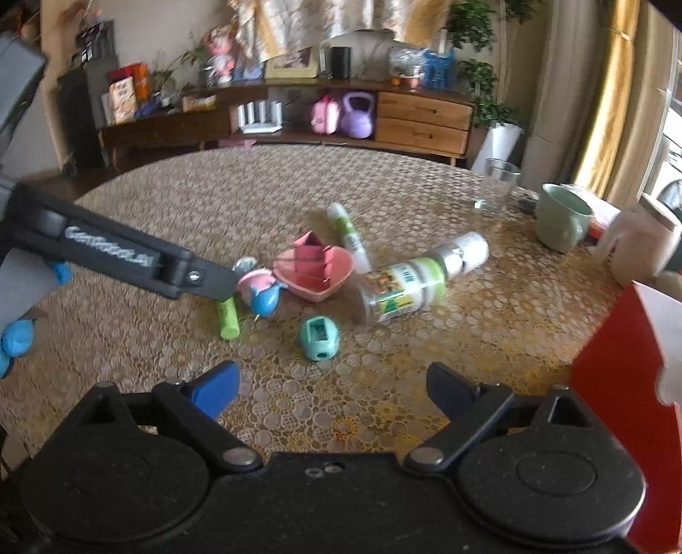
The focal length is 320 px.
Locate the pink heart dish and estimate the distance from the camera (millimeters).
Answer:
(315, 269), 280 millimeters

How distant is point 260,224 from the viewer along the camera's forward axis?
15.27 inches

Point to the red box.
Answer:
[617, 362]

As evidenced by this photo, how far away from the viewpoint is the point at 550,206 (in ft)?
1.139

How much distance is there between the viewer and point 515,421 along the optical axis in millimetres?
76

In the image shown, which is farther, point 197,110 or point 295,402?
point 197,110

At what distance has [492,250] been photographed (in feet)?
1.205

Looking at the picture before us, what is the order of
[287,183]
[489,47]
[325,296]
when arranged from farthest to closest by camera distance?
1. [489,47]
2. [287,183]
3. [325,296]

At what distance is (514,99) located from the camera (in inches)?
53.08

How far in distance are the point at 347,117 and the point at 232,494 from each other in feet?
5.856

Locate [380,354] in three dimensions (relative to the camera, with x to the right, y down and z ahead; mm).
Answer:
(37, 52, 254)

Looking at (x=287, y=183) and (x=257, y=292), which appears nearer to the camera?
(x=257, y=292)

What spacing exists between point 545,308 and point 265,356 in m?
0.295

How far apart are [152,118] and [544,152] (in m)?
2.398

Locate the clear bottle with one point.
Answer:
(408,286)

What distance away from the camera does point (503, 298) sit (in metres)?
0.306

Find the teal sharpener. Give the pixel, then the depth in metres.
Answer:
(319, 335), 0.250 metres

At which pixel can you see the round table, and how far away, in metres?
[179, 205], 0.430 metres

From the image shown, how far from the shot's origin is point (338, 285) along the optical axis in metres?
0.279

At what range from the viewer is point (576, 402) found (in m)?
0.069

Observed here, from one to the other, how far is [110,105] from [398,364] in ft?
8.338

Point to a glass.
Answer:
(496, 186)

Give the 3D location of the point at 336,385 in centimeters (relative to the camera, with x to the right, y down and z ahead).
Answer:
(0.1, 7.1, 23.3)
